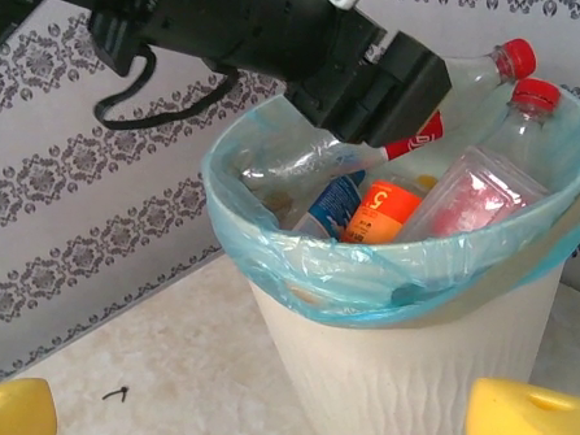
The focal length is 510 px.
> Compute the depth of the spot at pixel (487,222) in camera coordinates. Measure in cm.
30.8 cm
> Compute the depth of the spot at pixel (78,147) in camera coordinates. Measure in cm.
64.3 cm
> Compute the depth of the spot at pixel (326,333) in camera coordinates. Measure in cm.
34.3 cm
> Compute the depth of the spot at pixel (252,312) in camera coordinates. Measure in cm.
66.8 cm
